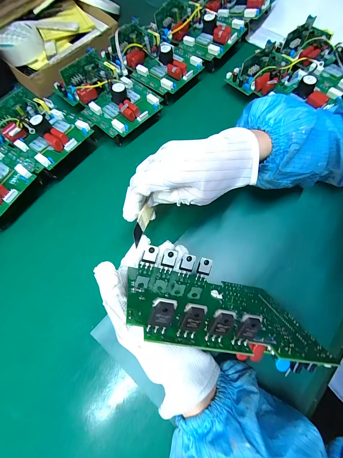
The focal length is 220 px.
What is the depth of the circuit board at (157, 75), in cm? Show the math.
Endpoints: (115, 33), (189, 82)
Real size ≈ 16.4 cm
Size in the image = √((189 - 115)² + (82 - 33)²) = 89 px
Depth = focal length · real size / size in the image = 220 · 16.4 / 89 = 40.5 cm
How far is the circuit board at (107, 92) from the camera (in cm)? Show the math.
Endpoints: (65, 66), (144, 123)
Real size ≈ 16.6 cm
Size in the image = √((144 - 65)² + (123 - 66)²) = 97 px
Depth = focal length · real size / size in the image = 220 · 16.6 / 97 = 37.6 cm
